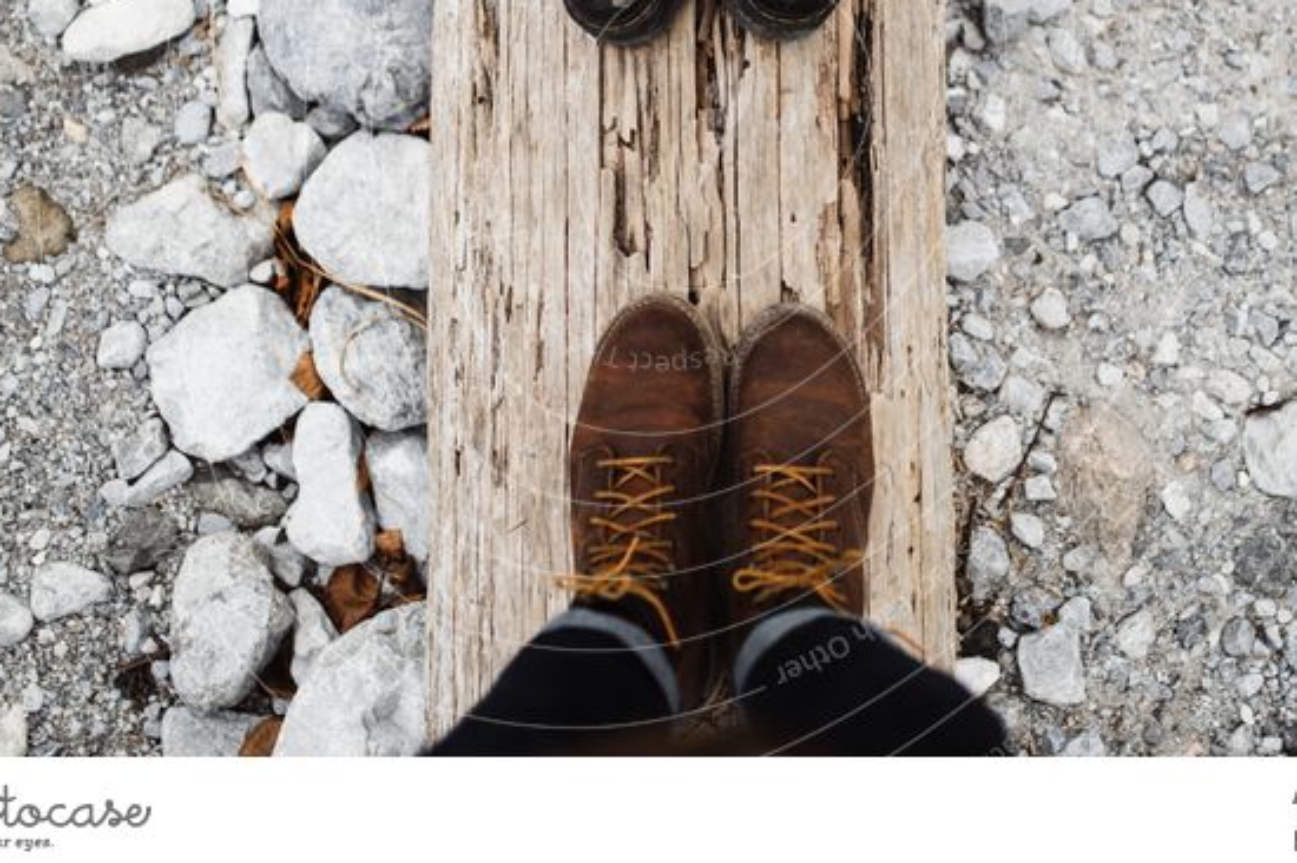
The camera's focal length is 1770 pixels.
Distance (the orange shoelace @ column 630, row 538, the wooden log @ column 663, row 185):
23.9 centimetres.
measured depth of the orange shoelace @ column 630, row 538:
118.9 centimetres.
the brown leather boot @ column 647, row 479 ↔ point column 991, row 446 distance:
28.3 centimetres.
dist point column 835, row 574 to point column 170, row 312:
55.1 centimetres.
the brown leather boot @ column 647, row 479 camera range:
119.6 centimetres.
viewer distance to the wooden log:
118.3 centimetres.
